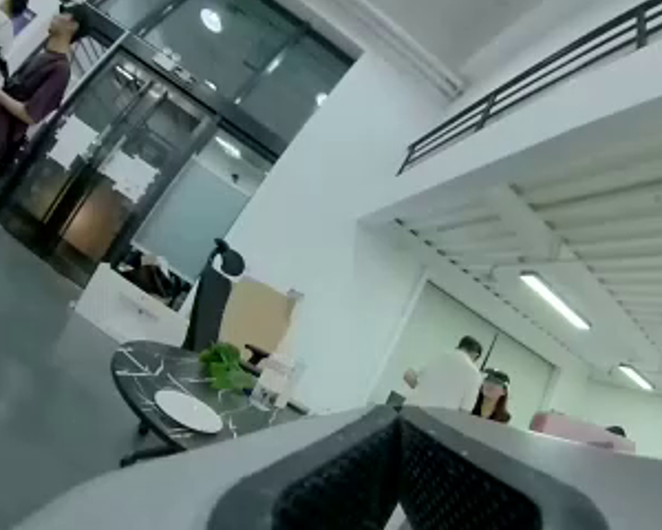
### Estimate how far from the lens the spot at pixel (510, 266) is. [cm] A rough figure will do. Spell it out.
three hundred twenty-three centimetres

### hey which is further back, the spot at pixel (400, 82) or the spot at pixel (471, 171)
the spot at pixel (400, 82)

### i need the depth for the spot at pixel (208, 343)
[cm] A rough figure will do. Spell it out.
one hundred seventy-six centimetres

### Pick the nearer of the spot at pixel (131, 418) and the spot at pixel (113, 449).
the spot at pixel (113, 449)

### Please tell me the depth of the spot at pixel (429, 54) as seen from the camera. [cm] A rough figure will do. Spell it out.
three hundred eighty-six centimetres

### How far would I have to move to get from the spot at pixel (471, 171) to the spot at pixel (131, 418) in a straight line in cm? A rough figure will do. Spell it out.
two hundred seventy-eight centimetres

